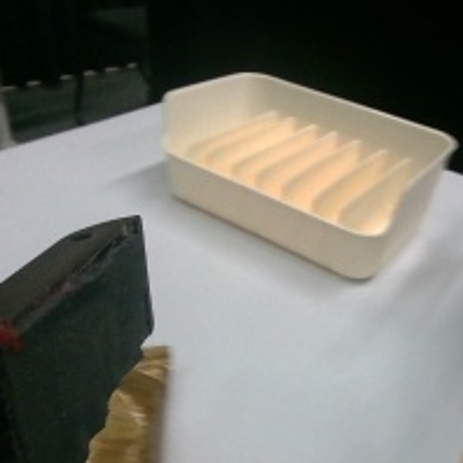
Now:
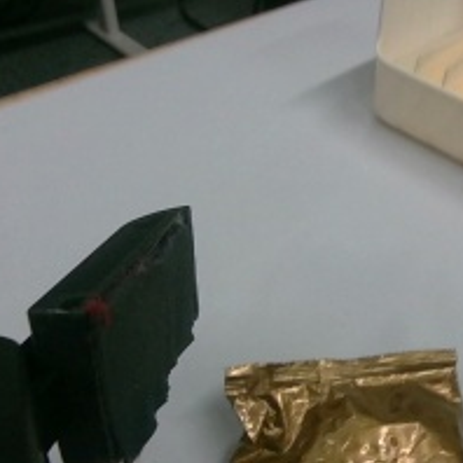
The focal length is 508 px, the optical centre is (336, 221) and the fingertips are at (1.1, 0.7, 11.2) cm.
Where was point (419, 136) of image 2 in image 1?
[202, 206]
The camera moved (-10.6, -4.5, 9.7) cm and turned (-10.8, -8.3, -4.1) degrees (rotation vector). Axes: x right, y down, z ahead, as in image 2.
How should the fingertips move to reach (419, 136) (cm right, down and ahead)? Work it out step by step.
Match in image 1: (202, 206)
Lens distortion: small
Without the rotation = (202, 206) rotated by (10.8, 8.3, 4.1) degrees = (281, 103)
Shift in x = 281 - 419 = -138 px
Pixels from centre = 281 - 336 = -55 px
Depth = (focal length * move right - pixels from centre * move ahead) / shift = (508 * (-10.6) - (-55) * 9.7) / (-138) = (-5384.8 - (-533.5)) / (-138) = -4851.3 / (-138) = 35.2 cm
Right of the camera = (x - centre x) * depth / focal length = (419 - 336) * 35.2 / 508 = 5.8 cm
Down from the camera = (y - centre y) * depth / focal length = (136 - 221) * 35.2 / 508 = -5.9 cm
Offset = (right, down, depth) - fingertips = (5.8, -5.9, 35.2) - (1.1, 0.7, 11.2) = (4.7, -6.6, 24.0) cm
Between the fingers? no
